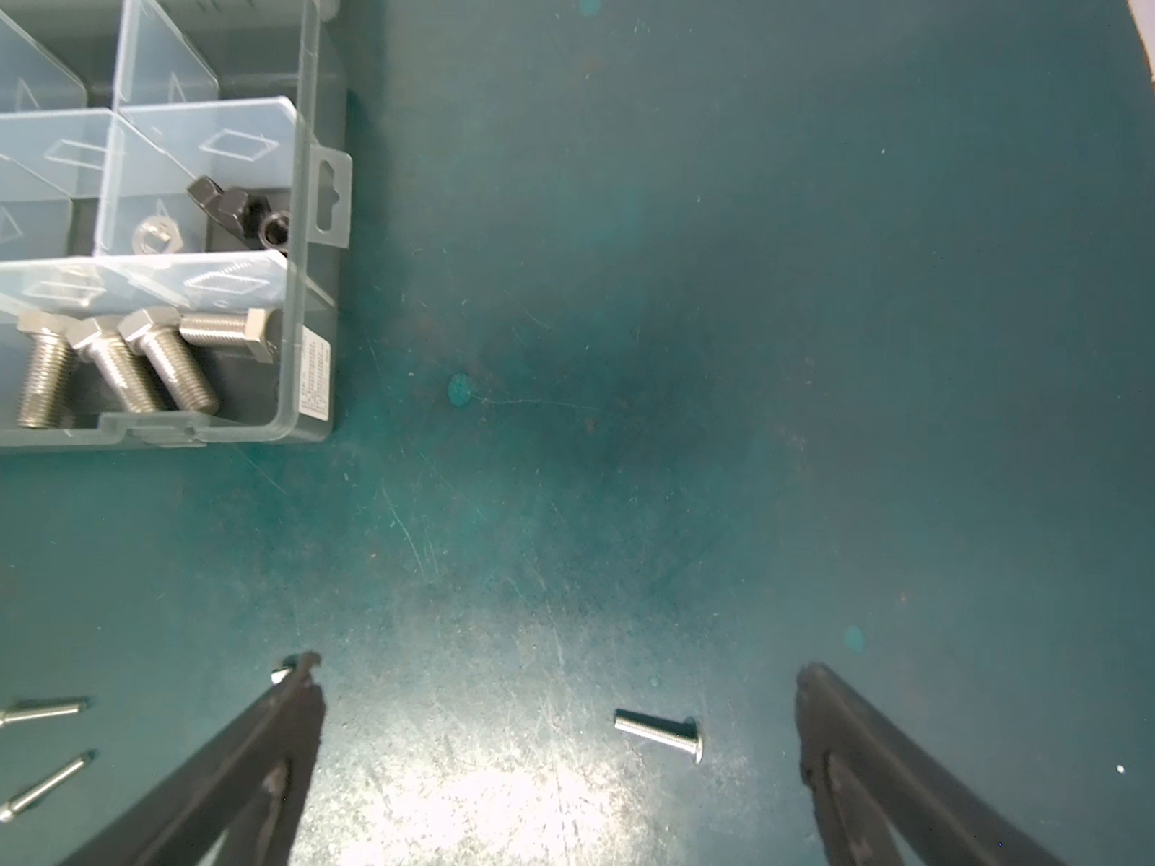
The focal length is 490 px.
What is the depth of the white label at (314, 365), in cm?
20.7
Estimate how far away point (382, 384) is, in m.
0.244
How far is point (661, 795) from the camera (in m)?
0.211
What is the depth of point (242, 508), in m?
0.235
